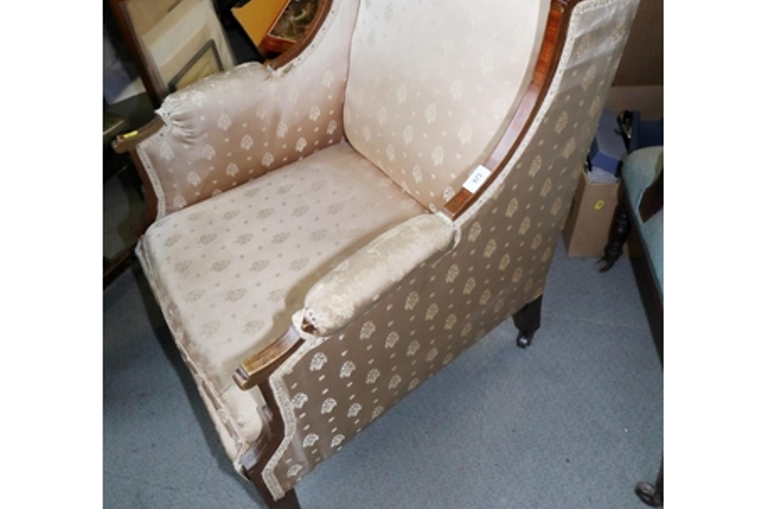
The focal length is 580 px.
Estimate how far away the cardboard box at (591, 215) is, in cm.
160.0
